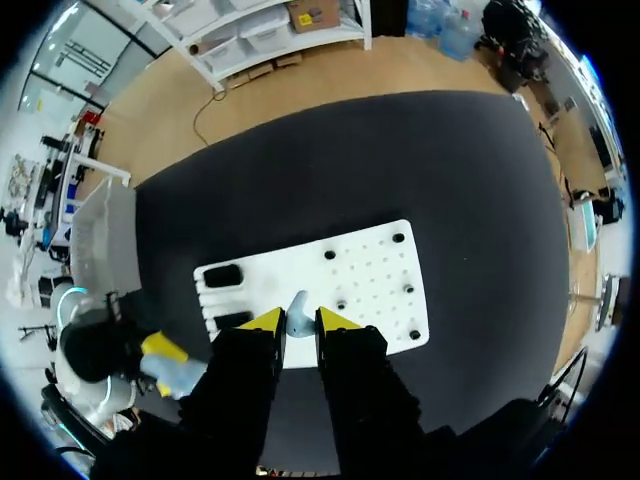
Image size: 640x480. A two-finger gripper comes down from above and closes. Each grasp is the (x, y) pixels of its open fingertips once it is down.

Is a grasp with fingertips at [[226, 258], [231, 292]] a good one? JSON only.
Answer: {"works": true}

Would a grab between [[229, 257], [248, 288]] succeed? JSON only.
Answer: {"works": true}

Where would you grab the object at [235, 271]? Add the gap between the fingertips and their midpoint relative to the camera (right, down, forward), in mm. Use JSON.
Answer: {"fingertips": [[226, 257], [233, 293]], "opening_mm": 48, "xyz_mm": [-100, 55, 257]}

